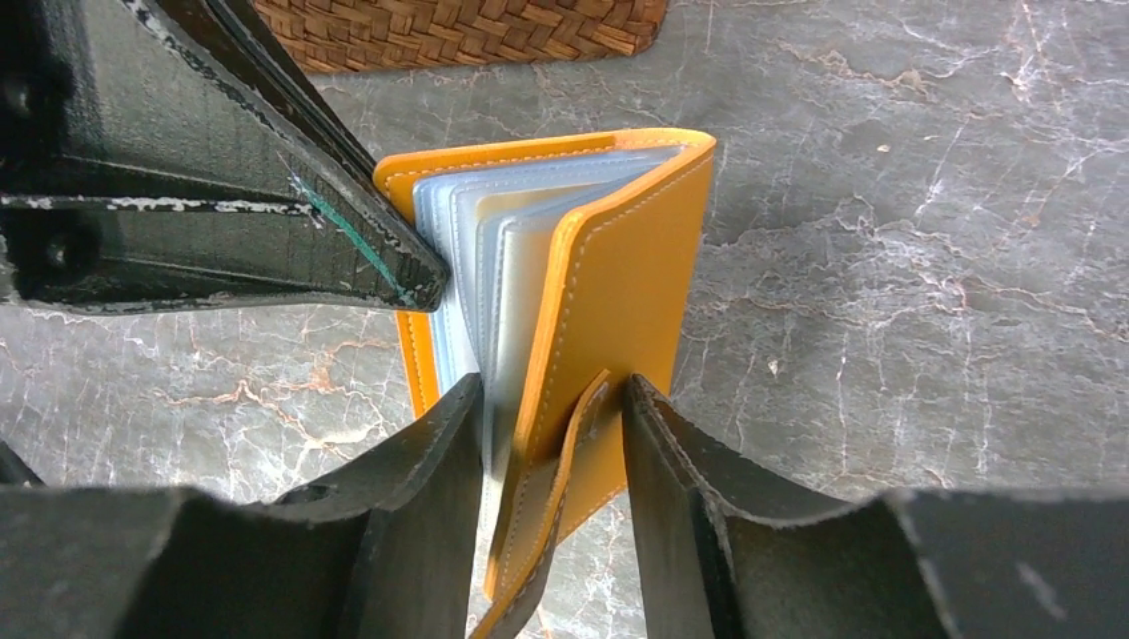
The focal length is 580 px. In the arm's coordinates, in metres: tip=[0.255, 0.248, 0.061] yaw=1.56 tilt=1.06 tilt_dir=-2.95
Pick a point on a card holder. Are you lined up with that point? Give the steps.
Card holder: pixel (558, 218)
Spot straight below the gripper: (555, 386)
Error right in the picture: about 0.015 m
Error up in the picture: about 0.031 m
Picture right, in the arm's axes = (cos(yaw), sin(yaw)) = (cos(1.56), sin(1.56)) = (0.011, 1.000)
Picture up, in the arm's axes = (-sin(yaw), cos(yaw)) = (-1.000, 0.011)
Move = error right * picture right + error up * picture up = 0.015 * (0.011, 1.000) + 0.031 * (-1.000, 0.011) = (-0.031, 0.015) m
Goal = tip + move = (0.255, 0.248) + (-0.031, 0.015) = (0.224, 0.263) m
Distance to move = sqrt((-0.031)^2 + 0.015^2) = 0.034 m
Lined up (within 0.02 m)? 0.034 >= 0.02, so no
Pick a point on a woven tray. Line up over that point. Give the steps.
Woven tray: pixel (338, 33)
Spot straight below the gripper: (555, 386)
Error right in the picture: about -0.095 m
Error up in the picture: about 0.134 m
Picture right, in the arm's axes = (cos(yaw), sin(yaw)) = (cos(1.56), sin(1.56)) = (0.011, 1.000)
Picture up, in the arm's axes = (-sin(yaw), cos(yaw)) = (-1.000, 0.011)
Move = error right * picture right + error up * picture up = -0.095 * (0.011, 1.000) + 0.134 * (-1.000, 0.011) = (-0.135, -0.094) m
Goal = tip + move = (0.255, 0.248) + (-0.135, -0.094) = (0.120, 0.154) m
Distance to move = sqrt((-0.135)^2 + (-0.094)^2) = 0.165 m
Lined up to begin with (within 0.02 m)? 0.165 >= 0.02, so no
